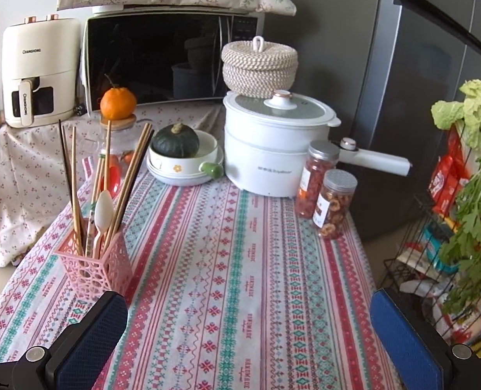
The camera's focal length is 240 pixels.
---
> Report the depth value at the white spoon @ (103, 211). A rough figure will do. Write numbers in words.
Three hundred twenty-six millimetres.
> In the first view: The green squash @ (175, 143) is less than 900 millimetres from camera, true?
Yes.
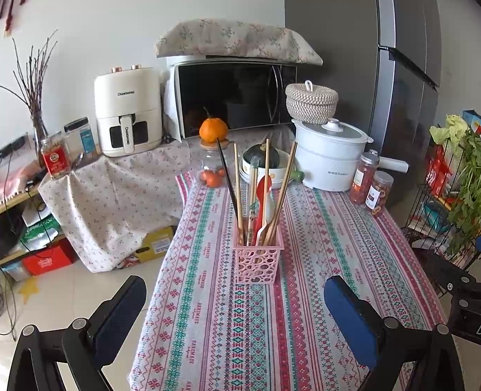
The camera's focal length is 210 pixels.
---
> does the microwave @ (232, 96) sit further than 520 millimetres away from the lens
Yes.
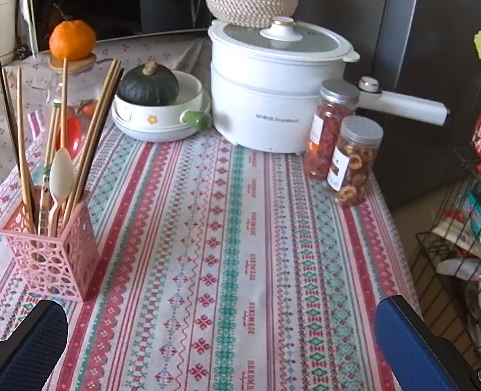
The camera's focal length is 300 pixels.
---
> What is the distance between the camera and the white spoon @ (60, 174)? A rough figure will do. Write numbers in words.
Three hundred fourteen millimetres.
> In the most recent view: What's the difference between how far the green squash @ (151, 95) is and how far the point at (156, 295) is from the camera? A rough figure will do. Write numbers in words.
One hundred eighty-one millimetres.
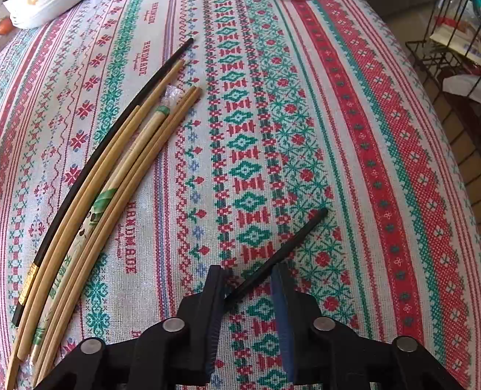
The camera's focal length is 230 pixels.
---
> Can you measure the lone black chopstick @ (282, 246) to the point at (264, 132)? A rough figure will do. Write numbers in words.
Sixty-six millimetres.
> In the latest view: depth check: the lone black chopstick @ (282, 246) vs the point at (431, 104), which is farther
The point at (431, 104).
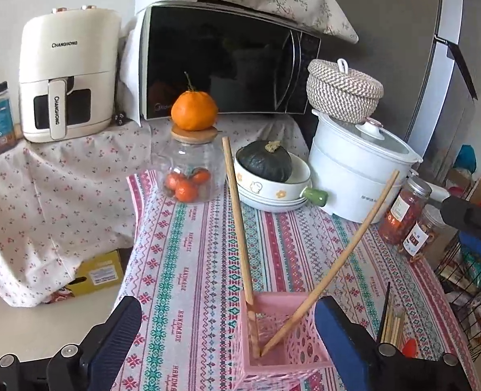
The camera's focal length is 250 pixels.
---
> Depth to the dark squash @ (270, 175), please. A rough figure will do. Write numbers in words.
Four hundred forty-five millimetres.
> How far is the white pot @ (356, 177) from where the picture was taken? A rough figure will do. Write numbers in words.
Four hundred thirty-six millimetres.
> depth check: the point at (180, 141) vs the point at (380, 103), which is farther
The point at (380, 103).
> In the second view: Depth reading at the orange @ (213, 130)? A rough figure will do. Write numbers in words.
Five hundred eighty millimetres.
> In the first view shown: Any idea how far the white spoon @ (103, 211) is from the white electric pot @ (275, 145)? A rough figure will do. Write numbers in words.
Three hundred thirty-two millimetres.
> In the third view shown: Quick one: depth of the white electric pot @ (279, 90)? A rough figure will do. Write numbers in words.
Five hundred fifteen millimetres.
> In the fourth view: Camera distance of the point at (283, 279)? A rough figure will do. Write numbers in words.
One hundred three millimetres.
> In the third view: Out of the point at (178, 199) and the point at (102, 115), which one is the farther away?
The point at (178, 199).
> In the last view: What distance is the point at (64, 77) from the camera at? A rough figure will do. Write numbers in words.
Three hundred sixty-two millimetres.
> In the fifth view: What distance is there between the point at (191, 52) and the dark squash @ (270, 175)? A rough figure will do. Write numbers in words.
Three hundred one millimetres.
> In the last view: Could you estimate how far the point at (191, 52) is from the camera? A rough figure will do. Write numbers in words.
Four hundred forty-six millimetres.
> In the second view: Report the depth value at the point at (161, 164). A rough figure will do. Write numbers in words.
Seven hundred twenty millimetres.
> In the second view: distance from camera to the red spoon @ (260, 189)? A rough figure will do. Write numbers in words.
Three hundred sixty-three millimetres.
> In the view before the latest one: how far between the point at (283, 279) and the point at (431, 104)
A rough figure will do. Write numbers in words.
One hundred sixty-five millimetres.
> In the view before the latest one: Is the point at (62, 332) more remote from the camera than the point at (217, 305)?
Yes.
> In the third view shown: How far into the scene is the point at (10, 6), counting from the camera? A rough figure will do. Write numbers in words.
Five hundred eighty-two millimetres.
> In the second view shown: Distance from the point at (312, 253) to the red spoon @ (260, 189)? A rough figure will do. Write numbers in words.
One hundred ninety-two millimetres.
